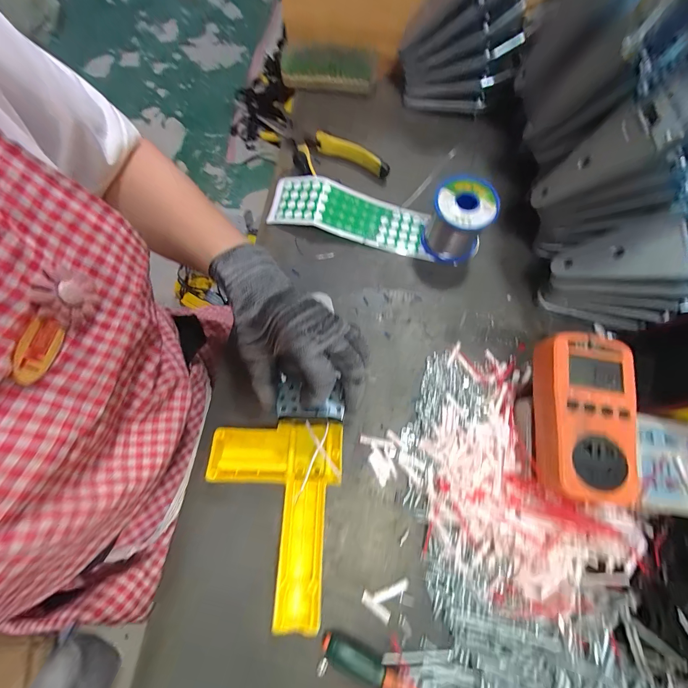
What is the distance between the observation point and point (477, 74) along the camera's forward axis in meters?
0.409

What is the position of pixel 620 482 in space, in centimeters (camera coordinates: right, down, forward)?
(20.7, 10.4, 23.1)

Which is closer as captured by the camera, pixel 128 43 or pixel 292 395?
pixel 292 395

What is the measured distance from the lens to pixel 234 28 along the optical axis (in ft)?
6.120

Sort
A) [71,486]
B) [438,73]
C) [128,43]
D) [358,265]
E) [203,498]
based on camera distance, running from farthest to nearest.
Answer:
[128,43], [438,73], [358,265], [203,498], [71,486]

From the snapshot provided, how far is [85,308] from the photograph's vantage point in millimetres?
196

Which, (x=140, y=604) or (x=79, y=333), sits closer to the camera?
(x=79, y=333)

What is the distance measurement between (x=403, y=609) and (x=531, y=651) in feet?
0.319

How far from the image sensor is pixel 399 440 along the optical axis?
299mm

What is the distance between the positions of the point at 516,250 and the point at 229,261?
324 mm

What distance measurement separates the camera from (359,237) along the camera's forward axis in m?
0.371

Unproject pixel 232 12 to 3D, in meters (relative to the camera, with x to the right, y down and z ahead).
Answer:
(-0.688, -2.053, 1.908)

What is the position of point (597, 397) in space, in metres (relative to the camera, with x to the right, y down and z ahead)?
(0.203, 0.043, 0.247)

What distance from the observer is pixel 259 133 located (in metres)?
1.482

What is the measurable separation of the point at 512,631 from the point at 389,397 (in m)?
0.204

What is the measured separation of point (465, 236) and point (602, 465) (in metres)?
0.259

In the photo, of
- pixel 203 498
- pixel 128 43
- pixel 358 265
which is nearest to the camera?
pixel 203 498

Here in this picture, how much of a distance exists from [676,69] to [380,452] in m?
0.400

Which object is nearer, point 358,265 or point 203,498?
point 203,498

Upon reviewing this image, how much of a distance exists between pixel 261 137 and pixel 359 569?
1732 millimetres

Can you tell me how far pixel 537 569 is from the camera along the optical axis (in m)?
0.245

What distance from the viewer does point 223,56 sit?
1851mm

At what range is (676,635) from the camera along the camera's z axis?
0.250 meters
